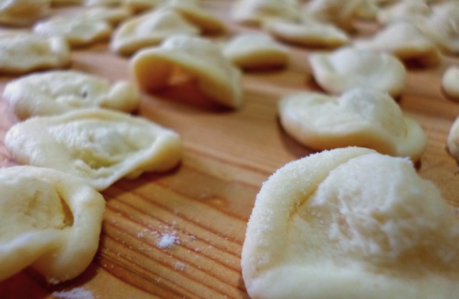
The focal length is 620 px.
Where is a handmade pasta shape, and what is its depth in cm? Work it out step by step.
Position in the image: (95, 145)
Edge pixels: (6, 140), (181, 150)
Size in pixels = √((181 − 6)² + (150 − 140)²) = 175 px
Real size ≈ 2.6 cm
Distance from the camera = focal length × real size ÷ size in pixels = 620 × 2.6 ÷ 175 = 9.2 cm
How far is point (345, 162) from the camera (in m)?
0.079
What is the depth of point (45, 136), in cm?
9.0
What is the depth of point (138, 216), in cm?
8.7
